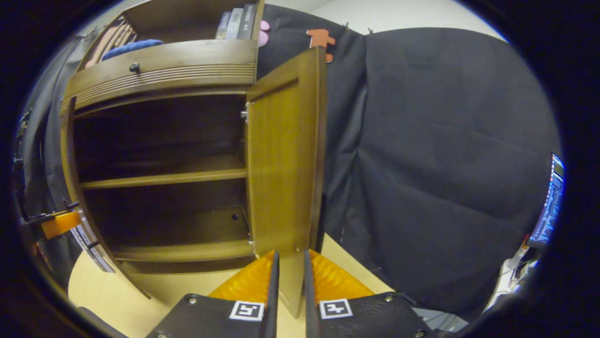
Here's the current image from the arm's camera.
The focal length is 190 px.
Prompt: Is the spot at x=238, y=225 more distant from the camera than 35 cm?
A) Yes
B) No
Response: A) Yes

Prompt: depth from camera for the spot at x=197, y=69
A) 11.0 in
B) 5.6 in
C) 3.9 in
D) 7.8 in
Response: A) 11.0 in

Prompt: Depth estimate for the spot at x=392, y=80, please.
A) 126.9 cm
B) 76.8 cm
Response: B) 76.8 cm

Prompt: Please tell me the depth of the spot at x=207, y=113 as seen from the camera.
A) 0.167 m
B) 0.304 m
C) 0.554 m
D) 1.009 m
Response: C) 0.554 m

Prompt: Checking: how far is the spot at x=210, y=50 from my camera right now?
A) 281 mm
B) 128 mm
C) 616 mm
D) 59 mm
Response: A) 281 mm

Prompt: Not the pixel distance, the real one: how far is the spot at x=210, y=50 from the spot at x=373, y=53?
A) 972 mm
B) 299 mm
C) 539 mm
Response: A) 972 mm

